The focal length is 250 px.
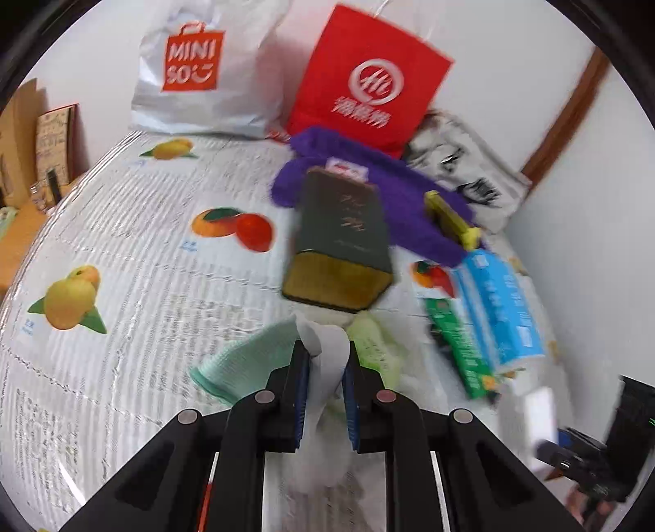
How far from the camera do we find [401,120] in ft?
1.21

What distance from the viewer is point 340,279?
0.19m

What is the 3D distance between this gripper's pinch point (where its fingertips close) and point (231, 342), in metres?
0.08

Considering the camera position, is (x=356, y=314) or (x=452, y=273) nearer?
(x=356, y=314)

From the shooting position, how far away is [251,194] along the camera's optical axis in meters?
0.27

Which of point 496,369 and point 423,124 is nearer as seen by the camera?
point 496,369

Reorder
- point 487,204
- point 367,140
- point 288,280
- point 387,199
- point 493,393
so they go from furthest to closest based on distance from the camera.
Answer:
1. point 487,204
2. point 367,140
3. point 387,199
4. point 493,393
5. point 288,280

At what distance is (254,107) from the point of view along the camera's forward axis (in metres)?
0.29

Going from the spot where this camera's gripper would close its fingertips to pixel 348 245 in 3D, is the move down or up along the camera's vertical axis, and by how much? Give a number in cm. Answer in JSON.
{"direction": "up", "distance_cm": 6.2}

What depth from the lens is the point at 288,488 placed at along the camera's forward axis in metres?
0.12

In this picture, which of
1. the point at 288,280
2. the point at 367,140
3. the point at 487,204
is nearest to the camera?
the point at 288,280

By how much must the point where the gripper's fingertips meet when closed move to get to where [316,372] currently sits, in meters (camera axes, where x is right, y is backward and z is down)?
(-0.003, 0.033, 0.001)

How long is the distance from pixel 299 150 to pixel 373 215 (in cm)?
15.9

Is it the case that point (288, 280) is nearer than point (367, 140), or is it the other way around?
point (288, 280)

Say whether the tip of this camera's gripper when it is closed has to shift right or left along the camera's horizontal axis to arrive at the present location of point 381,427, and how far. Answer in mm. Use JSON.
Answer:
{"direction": "right", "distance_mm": 18}

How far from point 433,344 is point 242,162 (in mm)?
324

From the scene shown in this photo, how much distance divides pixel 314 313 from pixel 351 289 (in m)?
0.04

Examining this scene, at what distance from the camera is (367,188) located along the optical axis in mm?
239

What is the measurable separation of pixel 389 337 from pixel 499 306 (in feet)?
0.49

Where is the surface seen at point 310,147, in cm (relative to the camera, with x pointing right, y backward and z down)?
(-1.9, -31.4, -19.1)

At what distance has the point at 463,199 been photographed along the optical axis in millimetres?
446

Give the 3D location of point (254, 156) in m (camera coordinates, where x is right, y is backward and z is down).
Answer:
(-0.099, -0.317, -0.184)

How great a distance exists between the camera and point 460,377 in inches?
8.83

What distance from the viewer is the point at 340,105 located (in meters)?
0.35

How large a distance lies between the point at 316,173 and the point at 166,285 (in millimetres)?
166

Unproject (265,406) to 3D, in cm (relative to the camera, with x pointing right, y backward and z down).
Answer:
(-1.8, -6.9, 3.7)

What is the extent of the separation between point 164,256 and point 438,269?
32.5 centimetres
